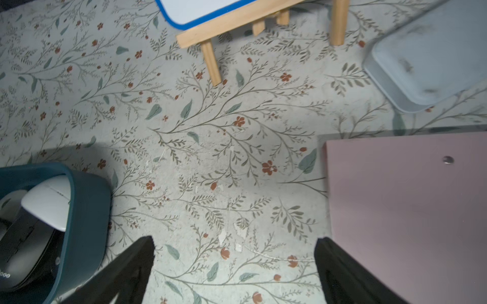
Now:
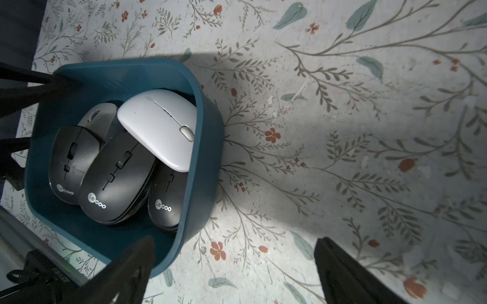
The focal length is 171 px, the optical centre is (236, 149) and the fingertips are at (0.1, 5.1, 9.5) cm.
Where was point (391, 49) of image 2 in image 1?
[200, 127]
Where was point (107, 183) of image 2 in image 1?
[11, 255]
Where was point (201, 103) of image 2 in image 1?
[73, 184]
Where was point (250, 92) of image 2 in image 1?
[135, 159]
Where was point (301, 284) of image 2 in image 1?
[174, 278]
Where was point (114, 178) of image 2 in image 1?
[17, 250]
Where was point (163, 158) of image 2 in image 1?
[55, 225]
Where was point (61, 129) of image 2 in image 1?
out of view
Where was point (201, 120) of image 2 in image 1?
[73, 195]
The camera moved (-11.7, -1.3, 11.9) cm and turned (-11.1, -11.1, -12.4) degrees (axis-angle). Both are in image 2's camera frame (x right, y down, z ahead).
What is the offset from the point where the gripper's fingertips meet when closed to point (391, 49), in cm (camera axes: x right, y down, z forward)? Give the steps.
Same point in image 1: (200, 127)
Lens distortion: small
Corrected for the turn = (200, 127) rotated by (11.1, 11.1, 12.4) degrees = (242, 89)
Disparity in x = 242 - 391 = -149 px
Pixels from centre = 242 - 236 = 6 px
Depth = (focal length * move right - pixels from centre * move ahead) / disparity = (171 * (-11.7) - 6 * 11.9) / (-149) = (-2000.7 - 71.4) / (-149) = -2072.1 / (-149) = 13.9 cm
Right of the camera ~ 12.7 cm
Down from the camera ~ -7.6 cm
From the fingertips = (right, down, depth) - fingertips = (12.7, -7.6, 13.9) - (0.1, 5.1, 9.5) = (12.6, -12.7, 4.4) cm
Would closing now pinch that exact spot? no
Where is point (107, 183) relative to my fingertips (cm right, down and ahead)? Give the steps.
Same point in image 1: (11, 255)
Lens distortion: small, but non-square pixels can throw off triangulation
Depth ~ 16.8 cm
Right of the camera = (x - centre x) * depth / focal length = (107 - 236) * 16.8 / 171 = -12.7 cm
Down from the camera = (y - centre y) * depth / focal length = (183 - 149) * 16.8 / 171 = 3.3 cm
From the fingertips = (right, down, depth) - fingertips = (-12.7, 3.3, 16.8) - (0.1, 5.1, 9.5) = (-12.8, -1.8, 7.3) cm
Would closing now pinch that exact spot? no
